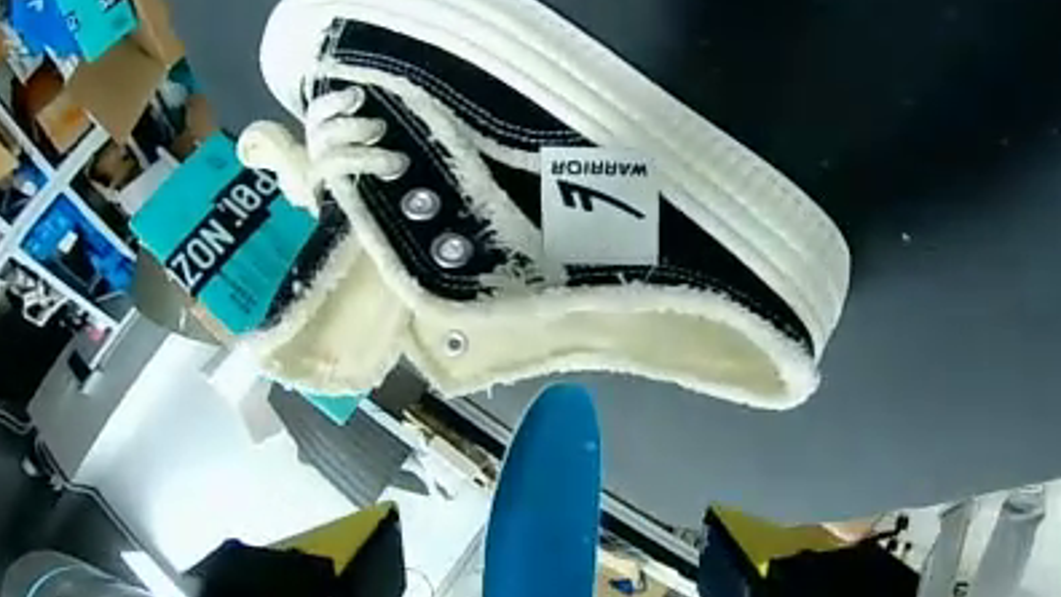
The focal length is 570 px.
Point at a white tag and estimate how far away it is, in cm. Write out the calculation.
Pixel: (598, 188)
Edges: (542, 206), (657, 206)
Span in the image = 657 - 542 = 115 px
True span ≈ 3.2 cm
Distance from the camera = focal length · true span / span in the image = 570 · 3.2 / 115 = 15.9 cm
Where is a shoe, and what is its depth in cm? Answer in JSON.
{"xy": [443, 92], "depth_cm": 16.2}
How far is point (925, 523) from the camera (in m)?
1.911
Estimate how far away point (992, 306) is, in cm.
14.6
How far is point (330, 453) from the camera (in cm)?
284.5
